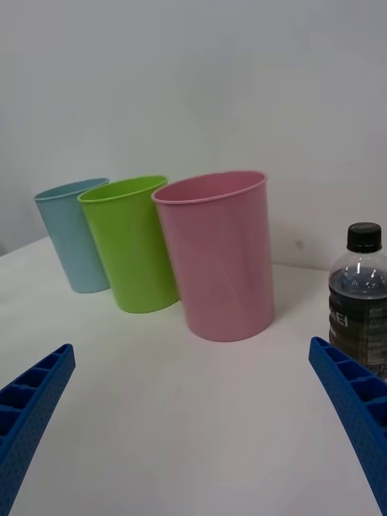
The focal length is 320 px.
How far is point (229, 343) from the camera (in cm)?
47.8
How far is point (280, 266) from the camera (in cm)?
66.2
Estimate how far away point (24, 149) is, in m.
1.05
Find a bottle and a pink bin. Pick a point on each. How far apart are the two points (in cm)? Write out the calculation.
Bottle: at (361, 300), depth ~ 31.8 cm
Pink bin: at (218, 254), depth ~ 41.8 cm
Offset across the image ~ 14.4 cm
Depth offset = 41.8 - 31.8 = 10.0 cm
Straight-line distance = sqrt(offset across the image**2 + depth offset**2) = sqrt(14.4**2 + 10.0**2) = 17.5 cm
